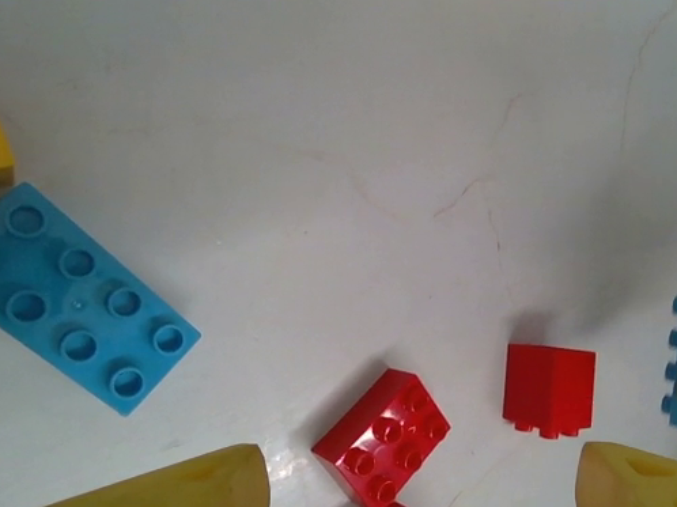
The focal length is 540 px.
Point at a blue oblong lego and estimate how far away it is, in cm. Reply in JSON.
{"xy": [72, 302], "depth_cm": 14.5}
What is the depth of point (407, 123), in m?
0.24
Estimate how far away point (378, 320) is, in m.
0.23
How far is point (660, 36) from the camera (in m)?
0.37
